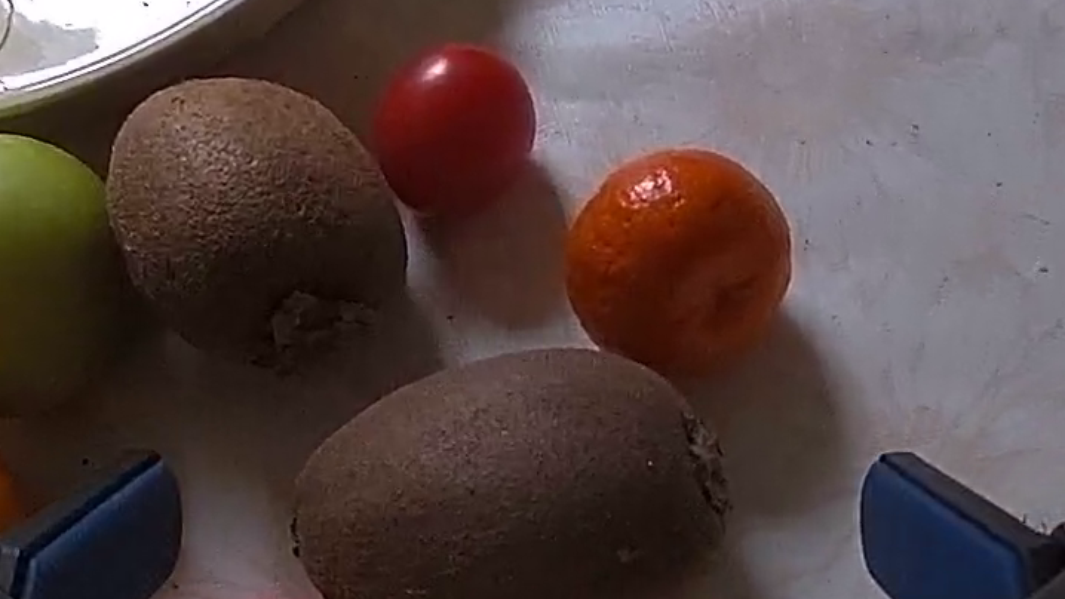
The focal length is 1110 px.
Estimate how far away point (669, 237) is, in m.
0.178
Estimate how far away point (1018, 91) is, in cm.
22.3
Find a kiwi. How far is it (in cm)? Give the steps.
Pixel: (508, 491)
Edge pixels: (298, 555), (708, 431)
Size in pixels = √((708 - 298)² + (555 - 431)²) = 428 px
Physical size ≈ 6.6 cm
Distance from the camera = focal length × physical size / size in pixels = 1110 × 6.6 / 428 = 17.1 cm
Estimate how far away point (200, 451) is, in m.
0.200
